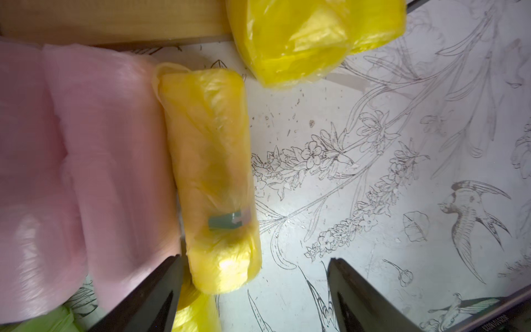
If this picture were projected onto a screen, which side would the pink roll @ (109, 113) be on for the audience in front: left or right?
left

If I poke the right side of the pink roll @ (109, 113), as seen in the image, does it move closer to the yellow roll @ (202, 97)?
no

